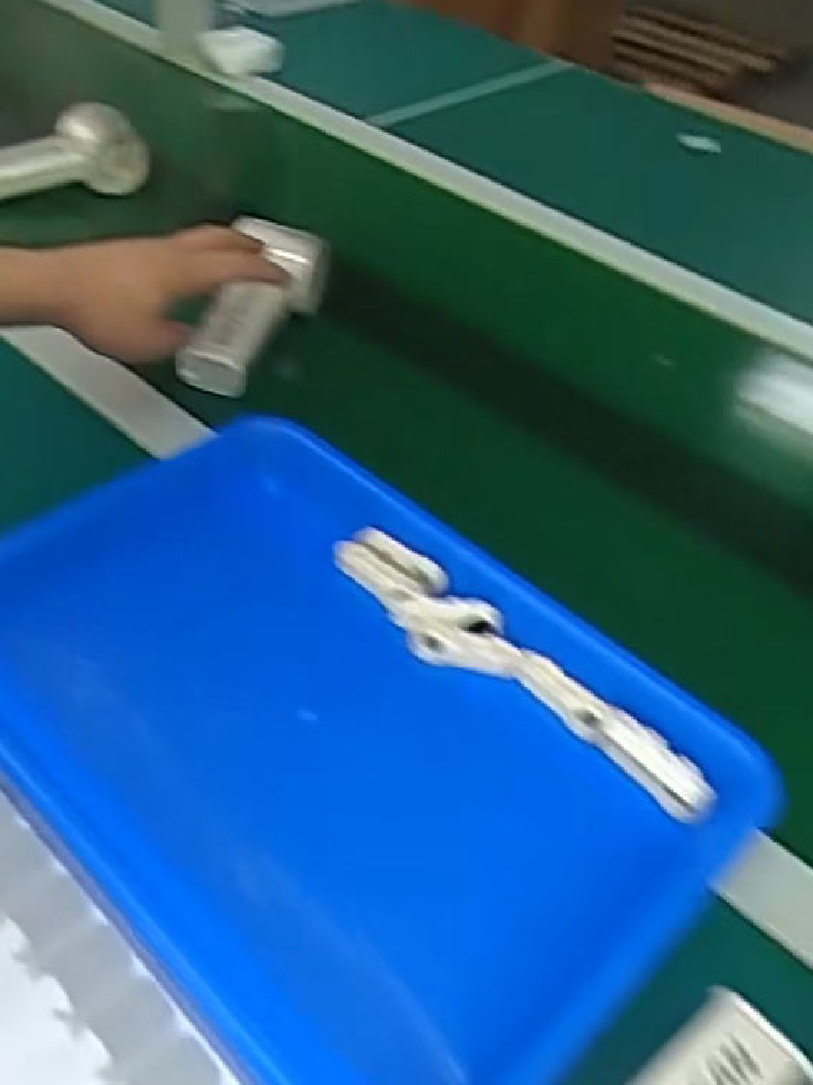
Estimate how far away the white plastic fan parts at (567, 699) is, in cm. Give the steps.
Opposite edges: (339, 543), (699, 819)
Physical size ≈ 21.8 cm
Size in the image = √((699 - 339)² + (819 - 543)²) = 454 px
Focal length ≈ 1020 px
Depth = focal length × physical size / size in the image = 1020 × 21.8 / 454 = 49.0 cm
